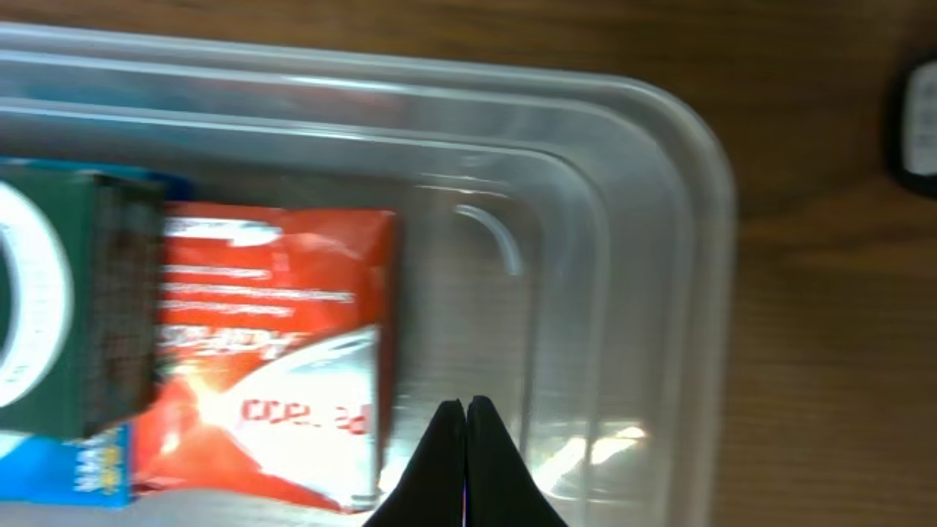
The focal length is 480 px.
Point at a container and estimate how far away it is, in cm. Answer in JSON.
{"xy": [548, 173], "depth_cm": 17.0}
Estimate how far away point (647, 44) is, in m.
0.166
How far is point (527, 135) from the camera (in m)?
0.168
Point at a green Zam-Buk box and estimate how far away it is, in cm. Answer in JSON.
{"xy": [79, 217], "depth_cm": 10.7}
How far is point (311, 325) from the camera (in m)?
0.134
